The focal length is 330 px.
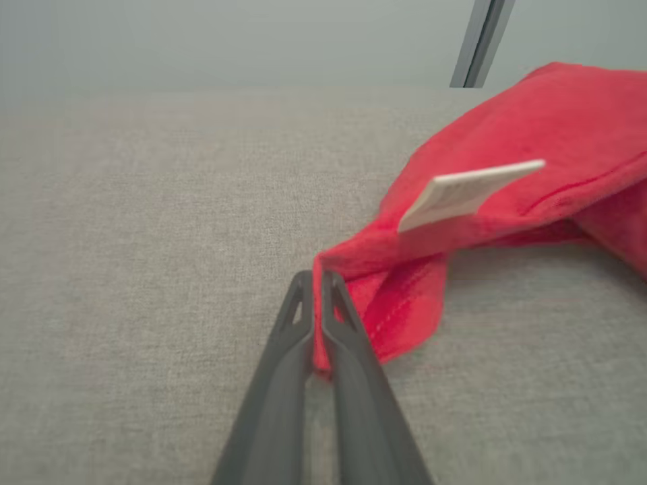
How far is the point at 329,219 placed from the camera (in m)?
0.169

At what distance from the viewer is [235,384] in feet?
0.369

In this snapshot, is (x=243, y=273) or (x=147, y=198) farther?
(x=147, y=198)

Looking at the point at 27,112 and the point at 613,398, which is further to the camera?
the point at 27,112

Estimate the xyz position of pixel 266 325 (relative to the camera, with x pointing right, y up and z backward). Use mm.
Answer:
(-22, -32, -127)

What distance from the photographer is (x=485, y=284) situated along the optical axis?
0.143 m

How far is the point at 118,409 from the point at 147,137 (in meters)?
0.185

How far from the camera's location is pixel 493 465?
99 millimetres

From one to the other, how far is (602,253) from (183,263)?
0.199 m

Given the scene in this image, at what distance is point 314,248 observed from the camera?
0.505 feet

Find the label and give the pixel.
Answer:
(466,192)

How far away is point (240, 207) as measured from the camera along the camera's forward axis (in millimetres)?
174

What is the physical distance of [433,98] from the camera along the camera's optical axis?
0.298 metres

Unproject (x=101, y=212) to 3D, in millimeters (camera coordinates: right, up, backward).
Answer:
(-115, 16, -170)

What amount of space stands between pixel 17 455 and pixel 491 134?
7.97 inches

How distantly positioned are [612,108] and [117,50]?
2.020 feet

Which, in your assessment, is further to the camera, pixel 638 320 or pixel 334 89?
pixel 334 89

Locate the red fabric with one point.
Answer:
(566, 134)

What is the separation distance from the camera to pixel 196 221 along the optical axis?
6.53 inches
